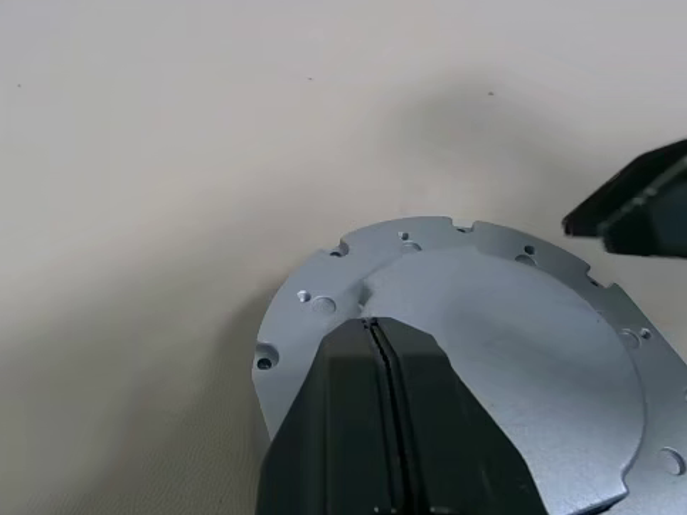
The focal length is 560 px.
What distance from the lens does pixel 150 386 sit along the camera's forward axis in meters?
0.136

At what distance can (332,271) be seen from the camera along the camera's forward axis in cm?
13.2

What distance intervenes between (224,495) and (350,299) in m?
0.052

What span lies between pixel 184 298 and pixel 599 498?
4.36 inches

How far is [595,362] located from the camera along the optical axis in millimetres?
118

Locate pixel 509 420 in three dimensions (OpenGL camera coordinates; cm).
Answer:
(3.1, -3.1, -10.6)

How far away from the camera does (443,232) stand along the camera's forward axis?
14.6 centimetres

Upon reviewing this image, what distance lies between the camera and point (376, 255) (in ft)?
0.450

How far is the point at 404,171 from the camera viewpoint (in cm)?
20.7

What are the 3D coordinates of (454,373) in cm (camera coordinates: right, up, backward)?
(1.5, -1.6, -7.5)

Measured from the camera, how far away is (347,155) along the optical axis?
0.209m

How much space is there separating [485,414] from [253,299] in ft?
0.328

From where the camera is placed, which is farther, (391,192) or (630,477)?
(391,192)

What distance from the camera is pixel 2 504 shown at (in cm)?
11.3

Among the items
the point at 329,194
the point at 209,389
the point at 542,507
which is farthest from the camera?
the point at 329,194

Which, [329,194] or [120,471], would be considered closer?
[120,471]

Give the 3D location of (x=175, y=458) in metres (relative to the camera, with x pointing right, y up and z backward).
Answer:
(-0.039, -0.047, -0.125)

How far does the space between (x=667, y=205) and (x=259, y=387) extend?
8.3 cm

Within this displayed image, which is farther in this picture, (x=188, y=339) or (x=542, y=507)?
(x=188, y=339)

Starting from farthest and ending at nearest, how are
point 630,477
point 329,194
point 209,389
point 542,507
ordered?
point 329,194 → point 209,389 → point 630,477 → point 542,507

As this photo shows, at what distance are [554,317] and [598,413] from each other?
0.077 feet

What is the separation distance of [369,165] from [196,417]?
11.3 cm

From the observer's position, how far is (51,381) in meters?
0.132
